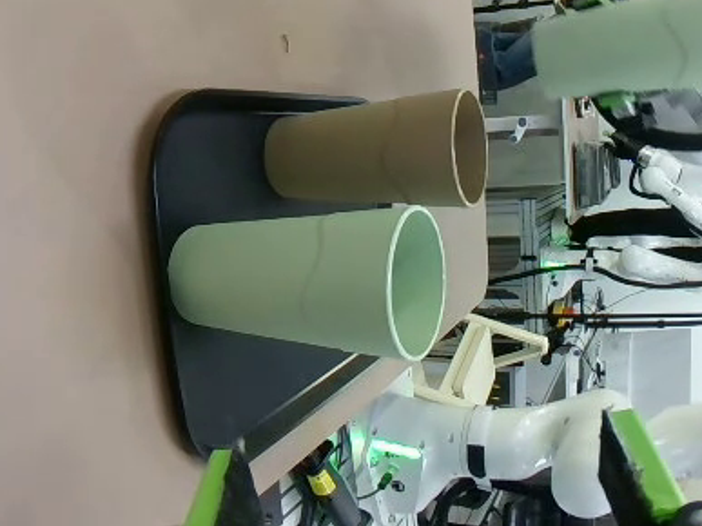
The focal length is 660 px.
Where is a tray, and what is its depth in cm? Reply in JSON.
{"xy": [238, 387], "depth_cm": 45.7}
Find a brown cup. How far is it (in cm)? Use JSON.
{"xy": [412, 147], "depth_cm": 42.4}
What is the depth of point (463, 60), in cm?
109.3
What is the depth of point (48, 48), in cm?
28.9
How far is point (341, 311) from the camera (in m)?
0.320
